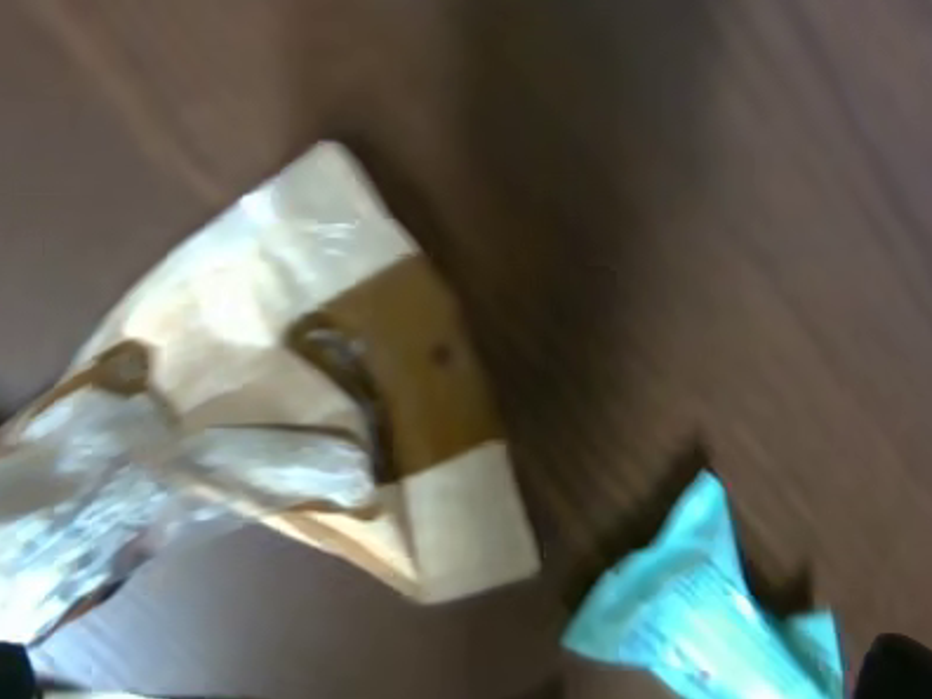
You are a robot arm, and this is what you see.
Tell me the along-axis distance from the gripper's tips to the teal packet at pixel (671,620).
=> 6.1 inches more.
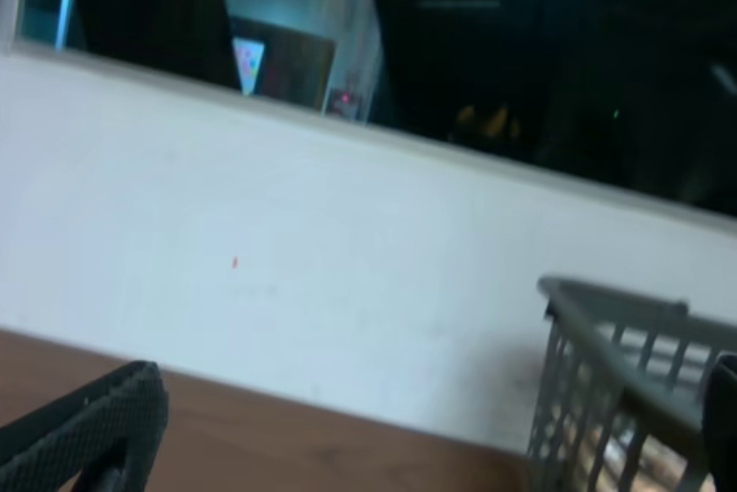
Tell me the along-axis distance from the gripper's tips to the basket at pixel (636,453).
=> 5.3 inches more.
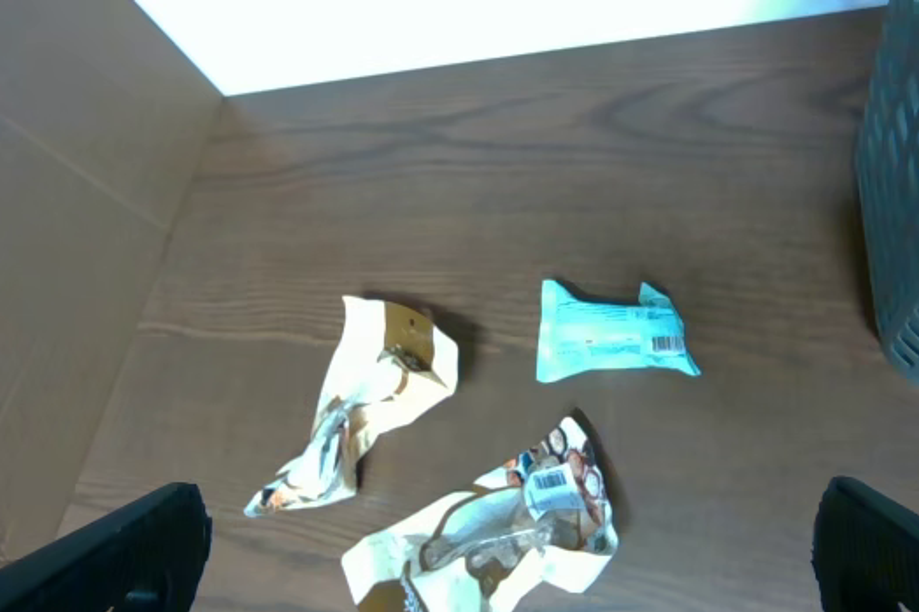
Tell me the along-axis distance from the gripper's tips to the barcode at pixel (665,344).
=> 12.0 inches more.
